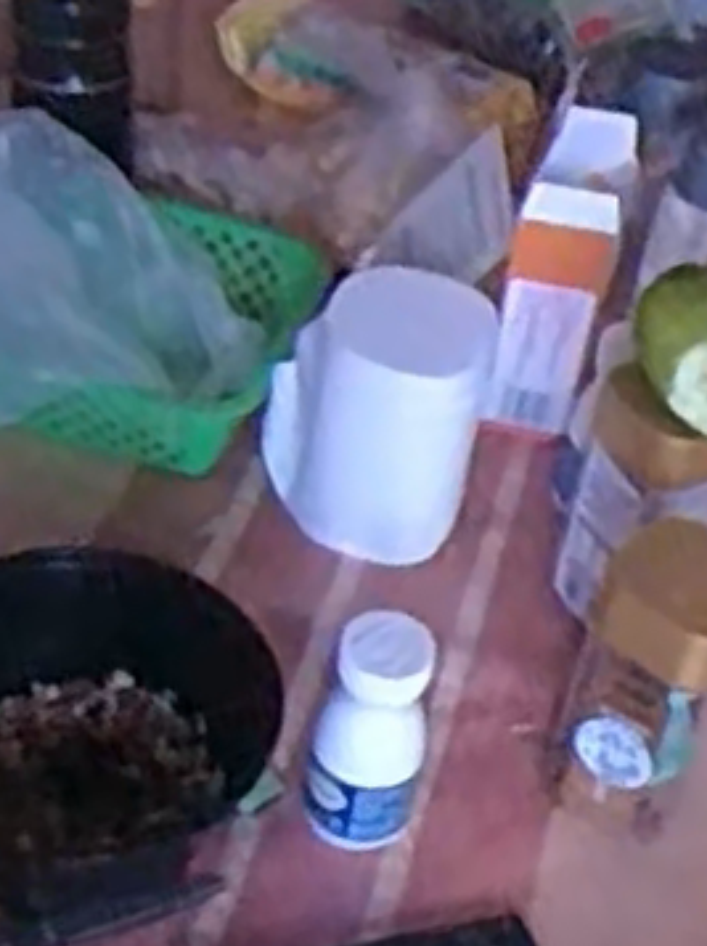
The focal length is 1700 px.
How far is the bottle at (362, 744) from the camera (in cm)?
73.7
